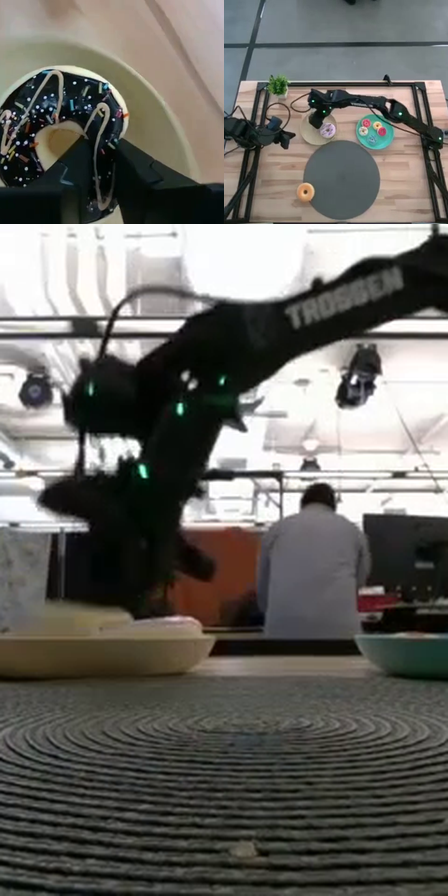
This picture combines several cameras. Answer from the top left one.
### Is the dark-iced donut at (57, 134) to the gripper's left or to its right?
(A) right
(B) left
(B)

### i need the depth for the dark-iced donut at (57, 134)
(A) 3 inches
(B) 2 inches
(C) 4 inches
(C)

